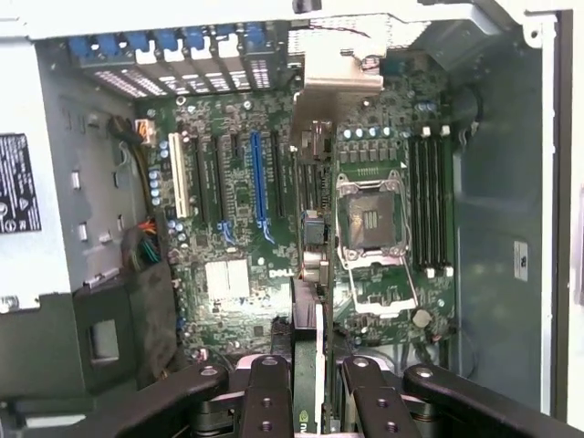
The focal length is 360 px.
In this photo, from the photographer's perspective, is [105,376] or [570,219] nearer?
[570,219]

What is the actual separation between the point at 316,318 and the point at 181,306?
29.8cm

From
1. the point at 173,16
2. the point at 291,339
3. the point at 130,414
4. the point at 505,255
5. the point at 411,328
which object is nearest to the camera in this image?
the point at 130,414

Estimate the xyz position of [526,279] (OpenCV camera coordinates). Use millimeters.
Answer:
(177, 43, 268)

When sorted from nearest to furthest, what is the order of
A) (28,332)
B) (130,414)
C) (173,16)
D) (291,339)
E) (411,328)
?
(130,414), (291,339), (173,16), (28,332), (411,328)

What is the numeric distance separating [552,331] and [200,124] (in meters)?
0.353

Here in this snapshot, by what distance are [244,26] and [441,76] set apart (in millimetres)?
226

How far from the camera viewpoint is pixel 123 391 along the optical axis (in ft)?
0.894

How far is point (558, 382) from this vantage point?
252 millimetres

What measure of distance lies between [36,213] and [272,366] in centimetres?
21.5

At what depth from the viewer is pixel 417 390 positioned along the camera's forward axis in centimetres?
9.5

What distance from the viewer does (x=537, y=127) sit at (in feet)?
0.782

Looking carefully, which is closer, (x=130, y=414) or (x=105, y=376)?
(x=130, y=414)

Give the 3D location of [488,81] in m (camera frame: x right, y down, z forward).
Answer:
(0.168, -0.120, 0.302)

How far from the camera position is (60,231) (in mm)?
238

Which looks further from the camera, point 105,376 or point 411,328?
point 411,328

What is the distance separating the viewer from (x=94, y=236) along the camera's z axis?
278mm

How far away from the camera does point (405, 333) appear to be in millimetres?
403

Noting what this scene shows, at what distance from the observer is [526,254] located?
0.266 metres

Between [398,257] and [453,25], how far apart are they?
0.222m

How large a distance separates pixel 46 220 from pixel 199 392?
20.7 cm

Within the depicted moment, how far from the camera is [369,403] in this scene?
82mm

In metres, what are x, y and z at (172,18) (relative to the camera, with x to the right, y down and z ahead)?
(-0.073, -0.126, 0.219)
